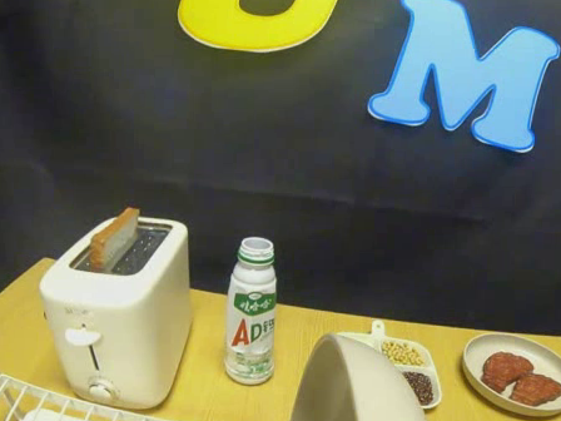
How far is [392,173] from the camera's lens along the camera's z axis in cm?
72.3

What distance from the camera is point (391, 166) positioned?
28.34 inches

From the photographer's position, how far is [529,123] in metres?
0.696

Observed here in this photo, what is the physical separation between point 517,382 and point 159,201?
67.4cm

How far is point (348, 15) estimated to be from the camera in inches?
25.64

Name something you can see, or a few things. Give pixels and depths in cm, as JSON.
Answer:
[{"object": "green cap", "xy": [257, 252], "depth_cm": 42.3}, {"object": "white toaster", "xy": [120, 321], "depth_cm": 34.7}]

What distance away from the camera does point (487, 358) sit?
0.505 m

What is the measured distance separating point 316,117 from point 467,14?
0.369 meters

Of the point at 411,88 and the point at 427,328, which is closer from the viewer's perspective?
the point at 427,328

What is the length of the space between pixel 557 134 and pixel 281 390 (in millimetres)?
758

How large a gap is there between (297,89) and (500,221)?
495 millimetres

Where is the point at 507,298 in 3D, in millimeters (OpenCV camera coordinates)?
(492, 217, 776)

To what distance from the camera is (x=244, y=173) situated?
0.720 m

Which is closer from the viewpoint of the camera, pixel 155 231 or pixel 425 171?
pixel 155 231

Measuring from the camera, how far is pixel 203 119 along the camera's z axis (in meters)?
0.693

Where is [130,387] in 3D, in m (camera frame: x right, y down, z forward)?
(-0.170, 0.190, 0.369)

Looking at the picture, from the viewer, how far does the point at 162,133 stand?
697 mm

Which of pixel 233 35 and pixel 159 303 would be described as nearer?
pixel 159 303
